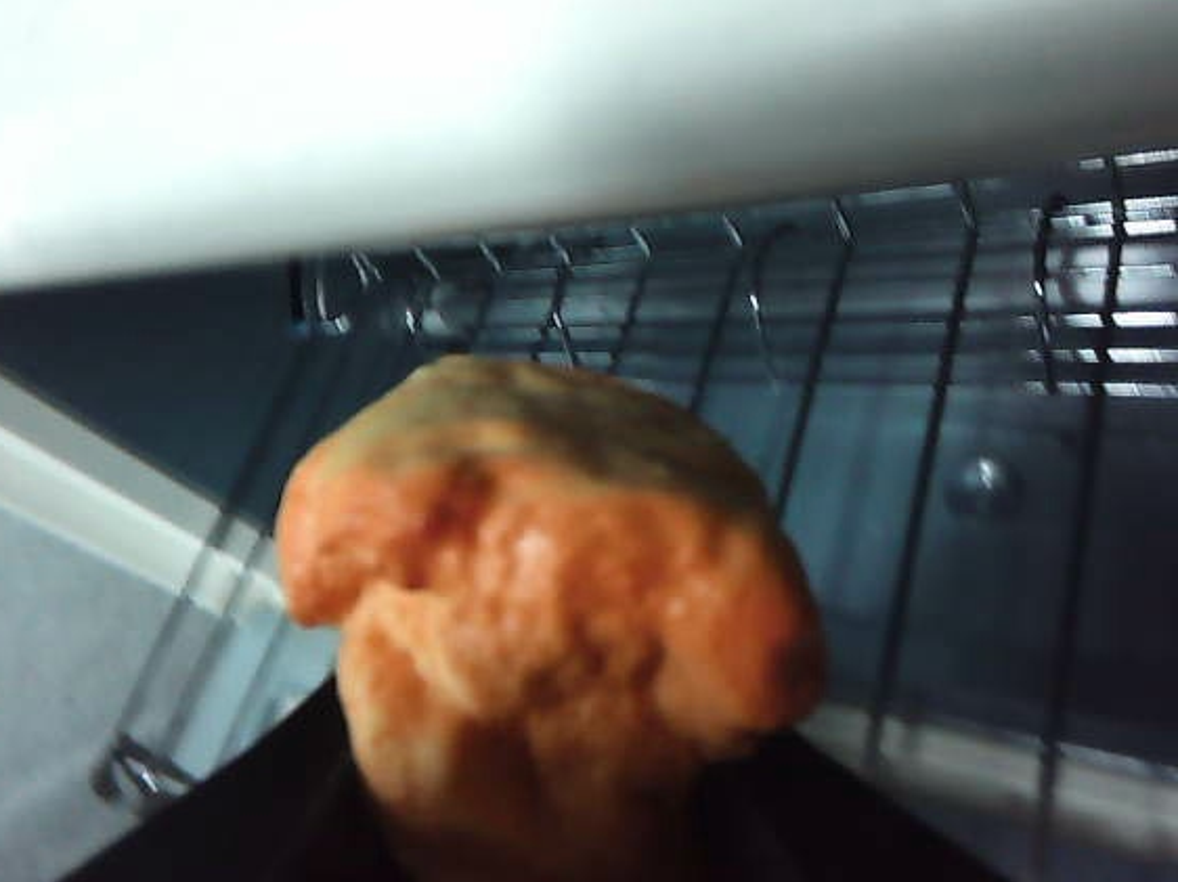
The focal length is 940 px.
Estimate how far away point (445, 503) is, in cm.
7.7
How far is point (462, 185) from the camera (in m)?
0.088
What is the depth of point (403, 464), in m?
0.080
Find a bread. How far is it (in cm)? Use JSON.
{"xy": [560, 579], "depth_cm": 7.4}
